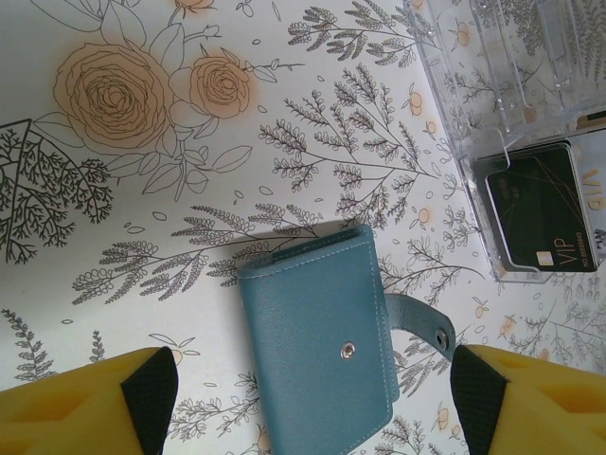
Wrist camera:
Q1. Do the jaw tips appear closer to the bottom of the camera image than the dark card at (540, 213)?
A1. Yes.

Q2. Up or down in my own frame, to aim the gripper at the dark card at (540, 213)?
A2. Down.

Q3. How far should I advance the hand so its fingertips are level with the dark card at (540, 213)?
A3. Approximately 14.6 cm.

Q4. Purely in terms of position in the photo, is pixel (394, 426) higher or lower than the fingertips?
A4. Lower.

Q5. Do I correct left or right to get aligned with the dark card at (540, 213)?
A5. Right.

